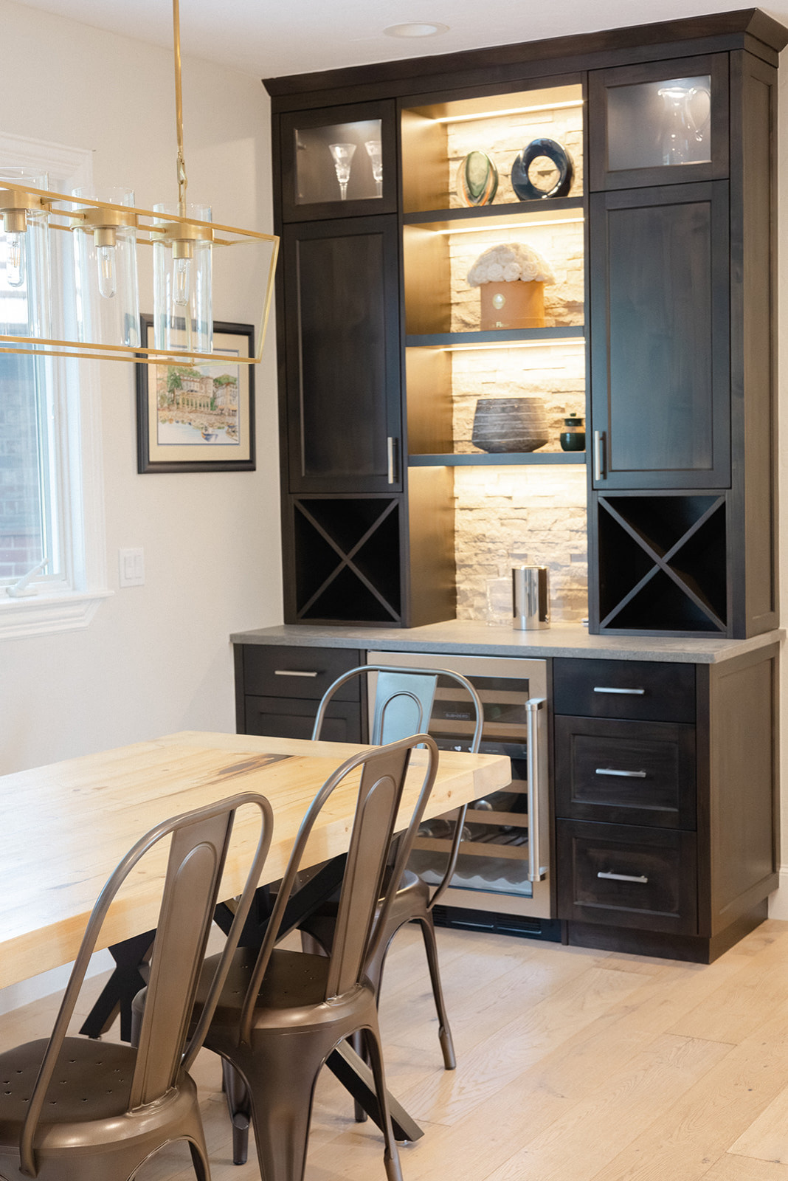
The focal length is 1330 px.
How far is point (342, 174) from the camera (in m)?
4.414
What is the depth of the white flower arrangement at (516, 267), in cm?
428.1
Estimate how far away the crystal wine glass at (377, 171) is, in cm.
435.9
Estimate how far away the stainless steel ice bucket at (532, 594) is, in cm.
430.9
